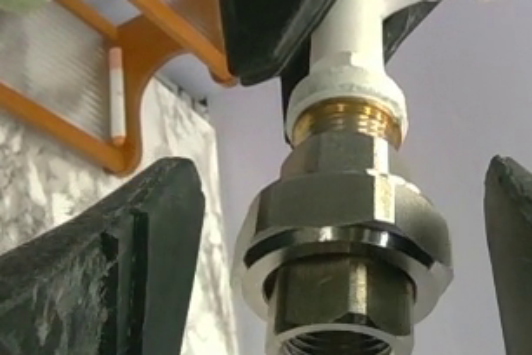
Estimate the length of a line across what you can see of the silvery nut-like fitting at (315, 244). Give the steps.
Physical span: about 3.9 cm
Endpoints: (251, 209), (432, 309)
Apparent span = sqrt((432 - 251)^2 + (309 - 209)^2) = 207 px
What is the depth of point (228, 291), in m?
0.861
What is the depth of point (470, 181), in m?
0.809
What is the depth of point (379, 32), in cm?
19.0
